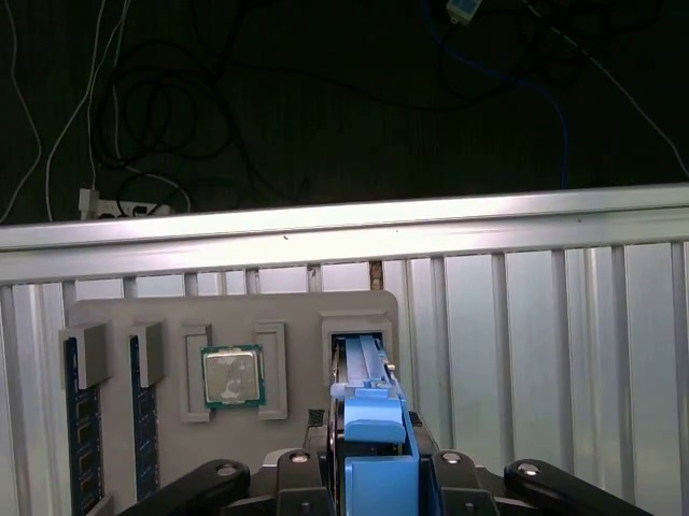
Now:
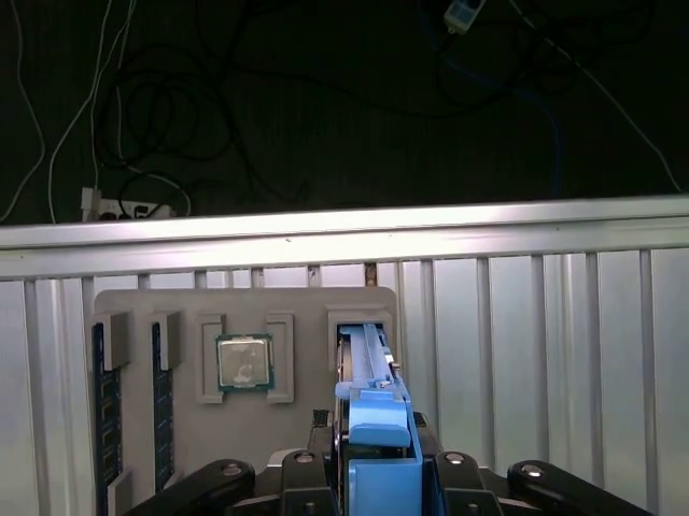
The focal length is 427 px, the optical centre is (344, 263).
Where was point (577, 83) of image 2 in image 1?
[585, 72]
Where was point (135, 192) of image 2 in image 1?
[133, 193]
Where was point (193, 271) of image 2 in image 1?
[183, 273]
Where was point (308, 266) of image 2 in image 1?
[307, 265]
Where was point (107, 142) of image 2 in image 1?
[104, 142]
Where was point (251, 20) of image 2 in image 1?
[248, 15]
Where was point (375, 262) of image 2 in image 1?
[380, 260]
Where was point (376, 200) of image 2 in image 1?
[379, 196]
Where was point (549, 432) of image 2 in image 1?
[573, 442]
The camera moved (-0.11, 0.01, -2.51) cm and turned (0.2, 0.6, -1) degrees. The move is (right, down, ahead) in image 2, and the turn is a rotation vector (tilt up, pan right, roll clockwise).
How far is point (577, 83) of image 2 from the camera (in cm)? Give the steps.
Same point in image 1: (585, 72)
Lens distortion: small
Corrected for the turn = (585, 72) rotated by (-0.2, -0.6, 1) degrees = (582, 79)
Shift in x = 582 - 577 = 5 px, too small to triangulate
Depth ≈ 113.6 cm
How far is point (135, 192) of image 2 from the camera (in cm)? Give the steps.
Same point in image 1: (133, 193)
Lens distortion: small
Corrected for the turn = (133, 193) rotated by (-0.2, -0.6, 1) degrees = (129, 190)
Shift in x = 129 - 135 = -6 px, too small to triangulate
Depth ≈ 111.5 cm
